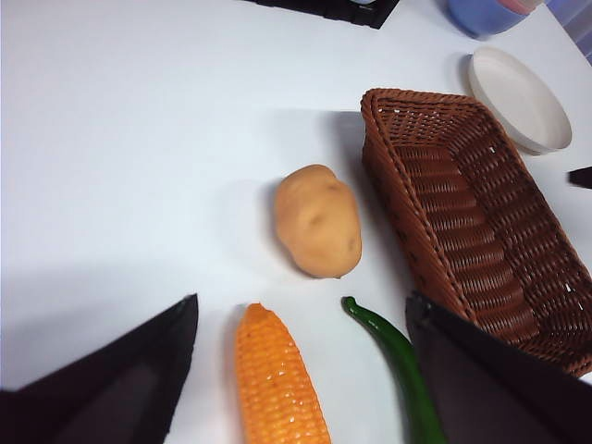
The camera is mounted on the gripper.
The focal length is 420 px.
A string stretched from the corn at pixel 277,379 to the white dish at pixel 520,97 would measure 648 mm.
For the corn at pixel 277,379 versus the white dish at pixel 520,97, the deeper object is the white dish.
In this image, the depth of the surface at 515,318 is roughly 404 mm.
In camera coordinates, the surface at 553,38 has a depth of 929 mm.
As far as I can tell, the surface at 282,388 is 248 mm from the camera.
